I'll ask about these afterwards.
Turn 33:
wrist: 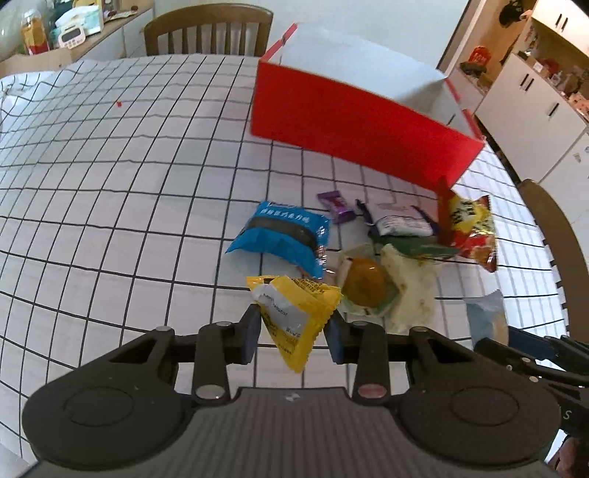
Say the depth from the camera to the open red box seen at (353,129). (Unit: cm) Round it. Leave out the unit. 28
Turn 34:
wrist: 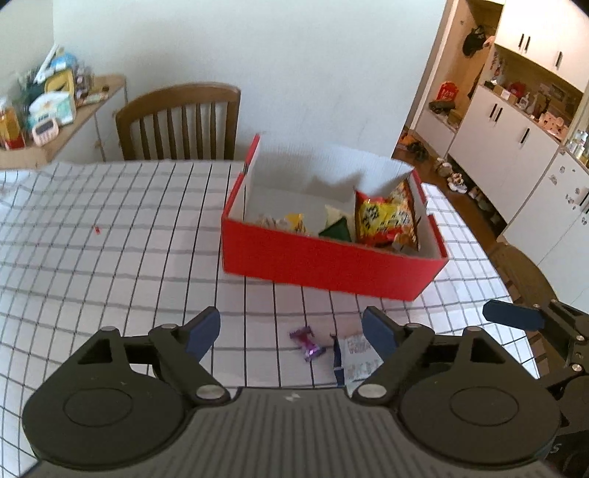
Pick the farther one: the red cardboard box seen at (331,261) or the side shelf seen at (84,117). side shelf
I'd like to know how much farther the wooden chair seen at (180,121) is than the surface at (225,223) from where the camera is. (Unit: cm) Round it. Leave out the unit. 57
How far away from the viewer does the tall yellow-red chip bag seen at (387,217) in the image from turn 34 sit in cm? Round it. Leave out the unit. 34
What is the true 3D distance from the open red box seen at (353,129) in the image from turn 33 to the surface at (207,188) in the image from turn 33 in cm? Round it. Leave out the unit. 17
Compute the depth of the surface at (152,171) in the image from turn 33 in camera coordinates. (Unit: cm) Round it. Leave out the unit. 27
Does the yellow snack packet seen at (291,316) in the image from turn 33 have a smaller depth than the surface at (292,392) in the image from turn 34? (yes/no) No.
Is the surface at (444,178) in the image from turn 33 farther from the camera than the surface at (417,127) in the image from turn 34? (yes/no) No.
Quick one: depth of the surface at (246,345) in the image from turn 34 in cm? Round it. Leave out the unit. 30
